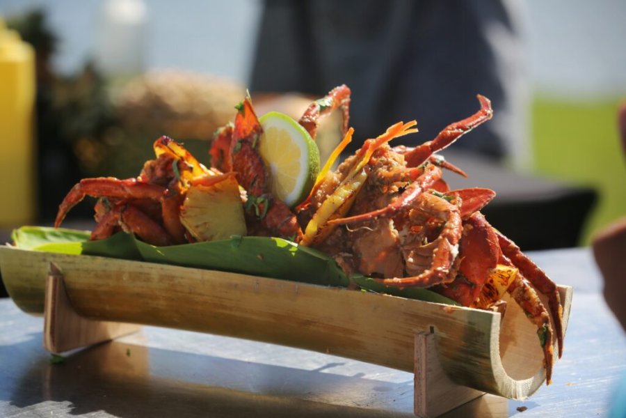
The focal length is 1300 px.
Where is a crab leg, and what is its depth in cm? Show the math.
Position in the image: (258, 175)
Endpoints: (237, 109), (283, 237)
Apparent size = √((283 − 237)² + (237 − 109)²) = 136 px
Actual size ≈ 8.6 cm
Distance = focal length × actual size / apparent size = 1300 × 8.6 / 136 = 82.2 cm
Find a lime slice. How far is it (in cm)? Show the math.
Position in the image: (289, 157)
Endpoints: (276, 111), (300, 201)
Apparent size = √((300 − 276)² + (201 − 111)²) = 93 px
Actual size ≈ 5.8 cm
Distance = focal length × actual size / apparent size = 1300 × 5.8 / 93 = 81.1 cm
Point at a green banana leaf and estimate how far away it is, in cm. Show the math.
Position in the image: (217, 258)
Endpoints: (15, 233), (457, 303)
Apparent size = √((457 − 15)² + (303 − 233)²) = 448 px
Actual size ≈ 27.4 cm
Distance = focal length × actual size / apparent size = 1300 × 27.4 / 448 = 79.5 cm
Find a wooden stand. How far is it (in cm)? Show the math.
Position in the image: (72, 322)
Endpoints: (44, 302), (106, 341)
Apparent size = √((106 − 44)² + (341 − 302)²) = 73 px
Actual size ≈ 4.8 cm
Distance = focal length × actual size / apparent size = 1300 × 4.8 / 73 = 85.5 cm
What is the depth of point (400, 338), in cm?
75.5
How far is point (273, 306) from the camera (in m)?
0.787
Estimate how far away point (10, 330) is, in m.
0.931
